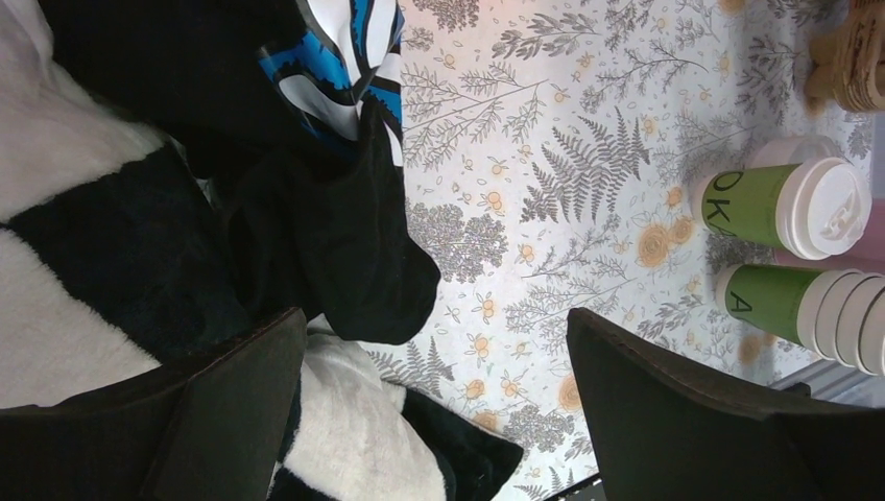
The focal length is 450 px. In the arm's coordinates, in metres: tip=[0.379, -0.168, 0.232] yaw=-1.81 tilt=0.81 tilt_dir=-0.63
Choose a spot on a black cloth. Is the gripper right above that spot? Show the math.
Black cloth: pixel (158, 52)
Going straight down, the gripper lands at: (363, 261)
Offset right in the picture ≈ -0.097 m
Offset up in the picture ≈ 0.106 m
Picture right, in the arm's axes = (cos(yaw), sin(yaw)) = (cos(-1.81), sin(-1.81)) = (-0.237, -0.972)
Picture up, in the arm's axes = (-sin(yaw), cos(yaw)) = (0.972, -0.237)
Move = offset right · picture right + offset up · picture up = -0.097 · (-0.237, -0.972) + 0.106 · (0.972, -0.237) = (0.126, 0.069) m
New position = tip + move = (0.379, -0.168) + (0.126, 0.069) = (0.505, -0.099) m
Distance to move = √(0.126² + 0.069²) = 0.144 m
Lined up (within 0.02 m)? 0.144 ≥ 0.02, so no
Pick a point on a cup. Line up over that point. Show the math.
Cup: pixel (772, 296)
Going straight down, the gripper lands at: (363, 261)
Offset right in the picture ≈ 0.420 m
Offset up in the picture ≈ -0.062 m
Picture right, in the arm's axes = (cos(yaw), sin(yaw)) = (cos(-1.81), sin(-1.81)) = (-0.237, -0.972)
Picture up, in the arm's axes = (-sin(yaw), cos(yaw)) = (0.972, -0.237)
Move = offset right · picture right + offset up · picture up = 0.420 · (-0.237, -0.972) + (-0.062) · (0.972, -0.237) = (-0.160, -0.394) m
New position = tip + move = (0.379, -0.168) + (-0.160, -0.394) = (0.219, -0.562) m
Distance to move = √((-0.160)² + (-0.394)²) = 0.425 m
Lined up before moving (within 0.02 m)? 0.425 ≥ 0.02, so no
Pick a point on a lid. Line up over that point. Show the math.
Lid: pixel (864, 294)
Going straight down, the gripper lands at: (363, 261)
Offset right in the picture ≈ 0.424 m
Offset up in the picture ≈ -0.045 m
Picture right, in the arm's axes = (cos(yaw), sin(yaw)) = (cos(-1.81), sin(-1.81)) = (-0.237, -0.972)
Picture up, in the arm's axes = (-sin(yaw), cos(yaw)) = (0.972, -0.237)
Move = offset right · picture right + offset up · picture up = 0.424 · (-0.237, -0.972) + (-0.045) · (0.972, -0.237) = (-0.144, -0.401) m
New position = tip + move = (0.379, -0.168) + (-0.144, -0.401) = (0.235, -0.569) m
Distance to move = √((-0.144)² + (-0.401)²) = 0.426 m
Lined up before moving (within 0.02 m)? 0.426 ≥ 0.02, so no
